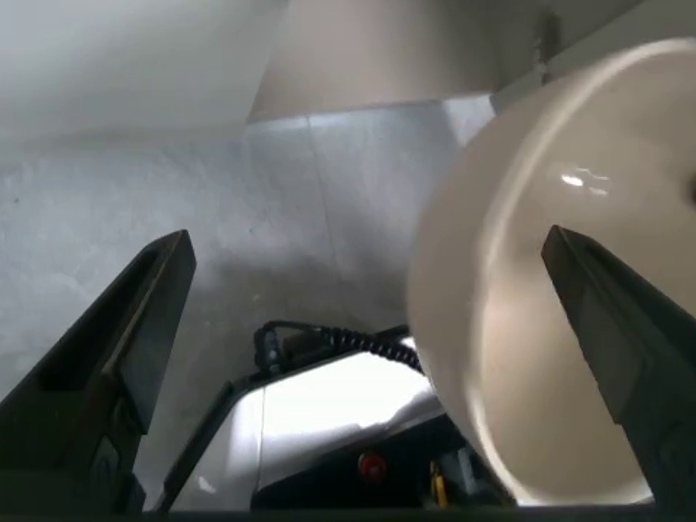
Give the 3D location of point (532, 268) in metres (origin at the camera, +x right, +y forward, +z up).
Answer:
(0.067, 0.172, -0.003)

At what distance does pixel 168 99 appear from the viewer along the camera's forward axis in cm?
43.4

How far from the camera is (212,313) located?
687 mm

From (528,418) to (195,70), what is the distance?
361mm

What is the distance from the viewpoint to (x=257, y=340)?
0.517m

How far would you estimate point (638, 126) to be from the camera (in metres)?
0.155

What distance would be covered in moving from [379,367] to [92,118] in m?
0.382

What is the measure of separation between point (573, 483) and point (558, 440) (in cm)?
1.4

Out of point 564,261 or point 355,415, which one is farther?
point 355,415

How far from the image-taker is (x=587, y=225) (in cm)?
17.3

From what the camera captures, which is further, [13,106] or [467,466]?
[467,466]

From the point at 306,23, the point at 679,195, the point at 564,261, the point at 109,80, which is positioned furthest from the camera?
the point at 306,23

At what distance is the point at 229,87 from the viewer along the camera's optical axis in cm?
44.4

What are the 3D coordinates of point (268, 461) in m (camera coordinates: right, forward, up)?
(-0.084, 0.495, -0.213)

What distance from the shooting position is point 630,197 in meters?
0.169

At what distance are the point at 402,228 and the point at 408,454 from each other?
367mm

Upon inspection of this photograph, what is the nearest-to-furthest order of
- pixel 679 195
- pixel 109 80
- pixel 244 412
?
1. pixel 679 195
2. pixel 109 80
3. pixel 244 412

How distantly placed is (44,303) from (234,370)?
270mm

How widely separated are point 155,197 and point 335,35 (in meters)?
0.330

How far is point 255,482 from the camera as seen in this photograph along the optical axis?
49.2cm

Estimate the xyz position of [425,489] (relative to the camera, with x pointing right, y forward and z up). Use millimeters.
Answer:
(88, 537, -261)

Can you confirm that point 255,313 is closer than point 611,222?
No

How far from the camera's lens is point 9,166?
1.977 feet
